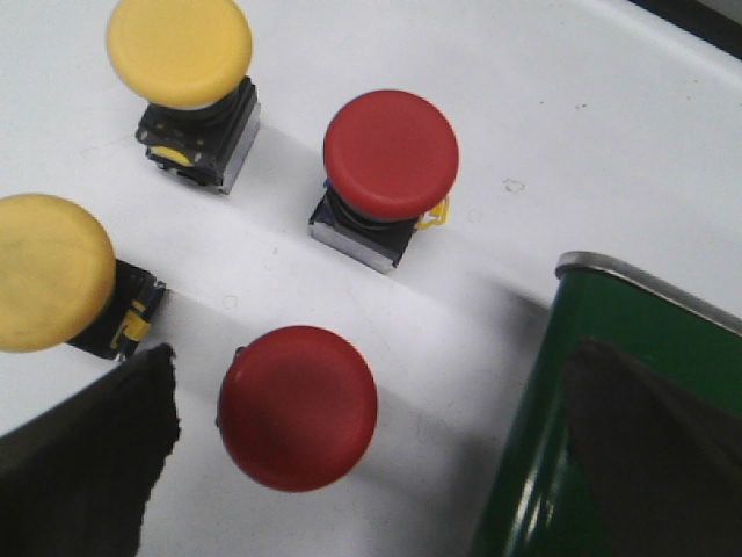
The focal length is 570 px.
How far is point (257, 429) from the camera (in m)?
0.13
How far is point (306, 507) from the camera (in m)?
0.20
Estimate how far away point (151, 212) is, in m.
0.22
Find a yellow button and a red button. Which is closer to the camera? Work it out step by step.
Yellow button: at (58, 260), depth ≈ 13.6 cm
Red button: at (390, 144), depth ≈ 15.7 cm
Depths: 13.6 < 15.7
Answer: yellow button
